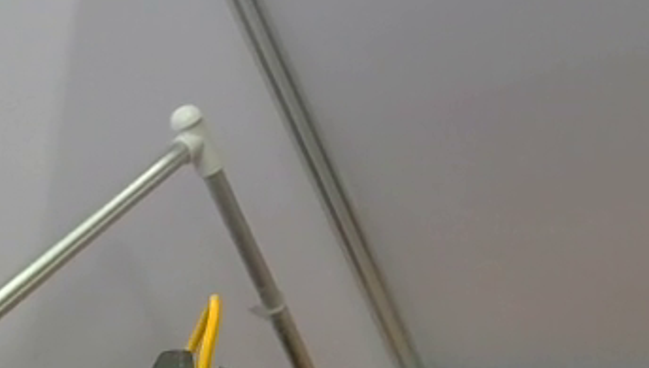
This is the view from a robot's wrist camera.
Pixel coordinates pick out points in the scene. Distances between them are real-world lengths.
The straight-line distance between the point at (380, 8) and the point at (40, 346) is 53 centimetres.
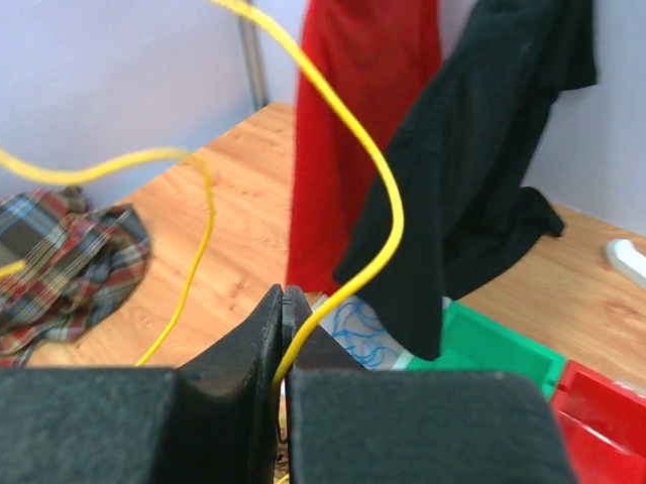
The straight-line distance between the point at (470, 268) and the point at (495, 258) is 4 centimetres.
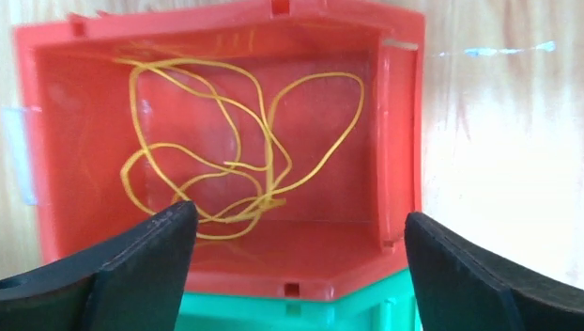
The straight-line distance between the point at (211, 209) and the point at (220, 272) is 8 centimetres.
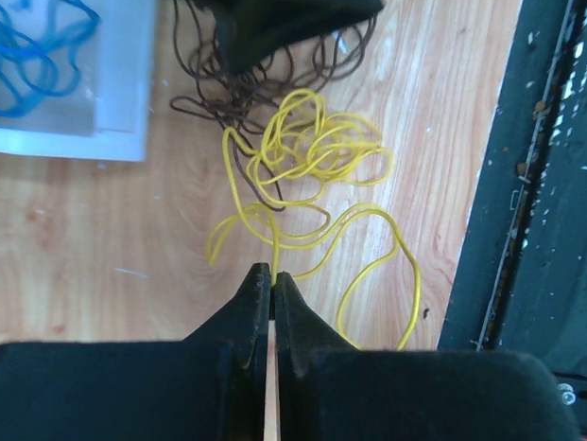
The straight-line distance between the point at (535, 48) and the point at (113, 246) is 29 centimetres.
